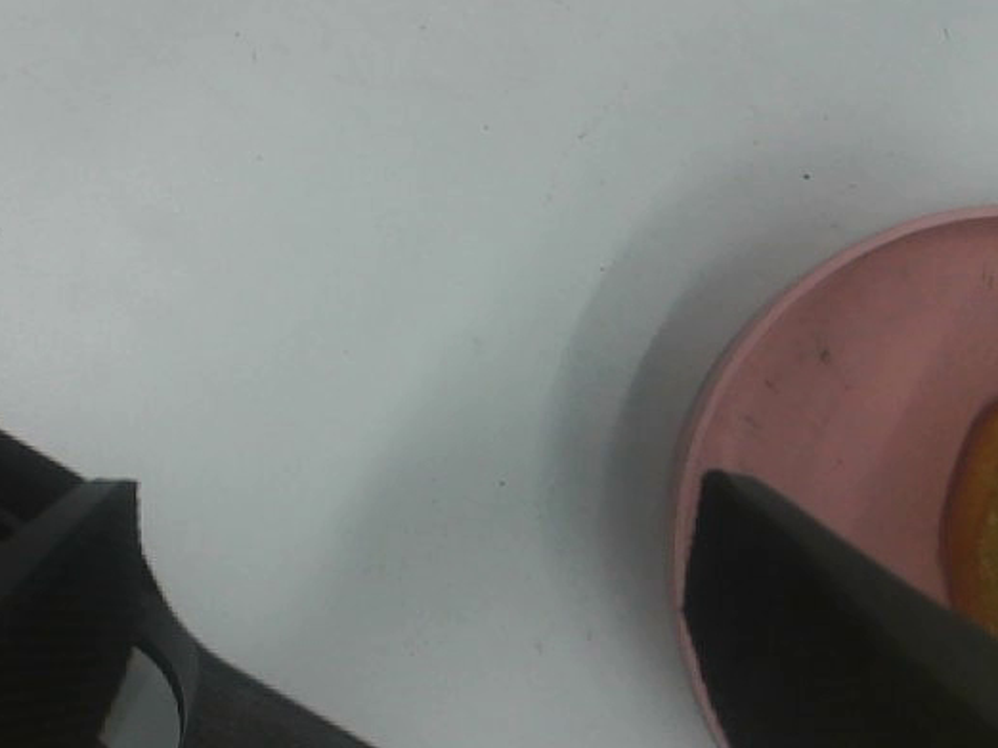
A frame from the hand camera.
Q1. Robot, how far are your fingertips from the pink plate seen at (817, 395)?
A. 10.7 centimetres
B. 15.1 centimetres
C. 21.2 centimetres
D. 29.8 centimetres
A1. C. 21.2 centimetres

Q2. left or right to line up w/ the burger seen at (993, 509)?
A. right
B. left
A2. A. right

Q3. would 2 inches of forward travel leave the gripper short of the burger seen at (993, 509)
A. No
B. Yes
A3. B. Yes

